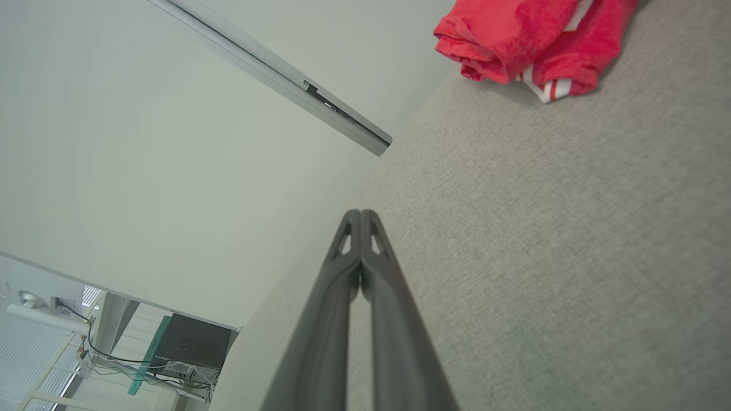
**Say which is more distant from the camera: the spot at (633,369) or the dark box @ (193,342). Reply in plain English.**
As for the spot at (633,369) and the dark box @ (193,342), the farther away is the dark box @ (193,342).

**I'd like the distance from the camera to the spot at (453,269). (in mm) Reply in plain English.**
The depth of the spot at (453,269) is 199 millimeters.

**what depth is the spot at (675,282) at
(in mm) Reply in plain English.**
Seen from the camera, the spot at (675,282) lies at a depth of 108 millimeters.

**Which is closer to where the photo was taken from, the spot at (193,289) or the spot at (446,310)? Reply in plain English.**
For the spot at (193,289) versus the spot at (446,310), closer to the camera is the spot at (446,310).

**Which one is more in the foreground, the spot at (292,17) or the spot at (120,254)? Reply in plain English.**
Of the two, the spot at (292,17) and the spot at (120,254), the one nearest the camera is the spot at (292,17).

